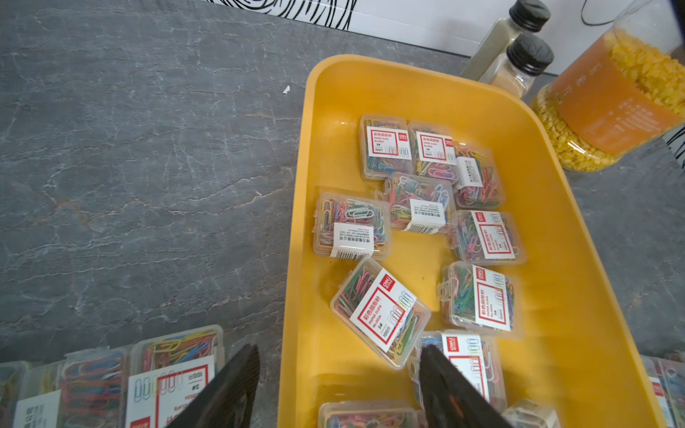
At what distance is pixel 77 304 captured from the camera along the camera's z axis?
173 millimetres

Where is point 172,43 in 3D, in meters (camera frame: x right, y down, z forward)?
(-0.197, -0.190, 0.281)

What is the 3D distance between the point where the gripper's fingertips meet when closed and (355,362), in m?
0.112

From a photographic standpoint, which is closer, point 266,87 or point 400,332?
point 400,332

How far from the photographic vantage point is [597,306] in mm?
190

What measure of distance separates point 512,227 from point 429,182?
0.098 m

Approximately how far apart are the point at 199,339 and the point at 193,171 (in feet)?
0.467

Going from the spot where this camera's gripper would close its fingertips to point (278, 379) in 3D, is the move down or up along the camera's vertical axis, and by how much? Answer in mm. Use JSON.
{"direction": "down", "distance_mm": 65}

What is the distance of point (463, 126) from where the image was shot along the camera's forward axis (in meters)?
0.287

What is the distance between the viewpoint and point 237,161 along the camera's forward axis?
24.2cm

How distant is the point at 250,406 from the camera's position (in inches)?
3.41

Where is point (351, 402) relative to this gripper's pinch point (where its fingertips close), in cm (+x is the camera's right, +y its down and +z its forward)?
(0.8, 7.4, 7.6)

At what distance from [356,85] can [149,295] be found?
0.250 metres

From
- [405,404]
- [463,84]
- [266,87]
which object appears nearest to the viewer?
[405,404]

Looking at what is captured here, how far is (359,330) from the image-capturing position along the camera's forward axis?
181 millimetres

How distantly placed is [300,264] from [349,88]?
181mm

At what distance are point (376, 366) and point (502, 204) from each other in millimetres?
210

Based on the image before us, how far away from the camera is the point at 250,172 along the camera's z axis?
0.240 m

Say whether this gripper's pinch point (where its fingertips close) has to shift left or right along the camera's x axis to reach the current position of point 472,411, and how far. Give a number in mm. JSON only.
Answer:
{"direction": "right", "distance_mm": 34}

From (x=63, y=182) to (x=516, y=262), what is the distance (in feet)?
1.361

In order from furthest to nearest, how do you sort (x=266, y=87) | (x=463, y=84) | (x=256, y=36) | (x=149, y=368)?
(x=256, y=36), (x=266, y=87), (x=463, y=84), (x=149, y=368)

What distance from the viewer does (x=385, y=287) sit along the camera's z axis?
0.632 ft

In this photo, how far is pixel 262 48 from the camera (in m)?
0.308

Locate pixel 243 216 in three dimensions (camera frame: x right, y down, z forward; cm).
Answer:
(-9.0, 0.0, 22.2)

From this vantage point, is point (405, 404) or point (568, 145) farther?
point (568, 145)

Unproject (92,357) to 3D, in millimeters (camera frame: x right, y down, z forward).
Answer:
(-153, 81, 147)

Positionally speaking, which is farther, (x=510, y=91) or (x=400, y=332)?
(x=510, y=91)
